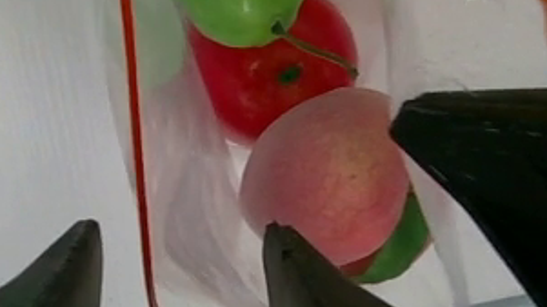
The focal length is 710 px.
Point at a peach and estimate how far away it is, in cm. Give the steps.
Pixel: (326, 175)
Opposite edges: (261, 138), (406, 197)
Apparent size = sqrt((406 - 261)^2 + (197 - 138)^2) = 157 px
Real size ≈ 5.5 cm
Distance = focal length * real size / apparent size = 710 * 5.5 / 157 = 24.9 cm
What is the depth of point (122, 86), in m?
0.357
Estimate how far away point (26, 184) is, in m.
0.366
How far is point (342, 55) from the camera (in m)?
0.301
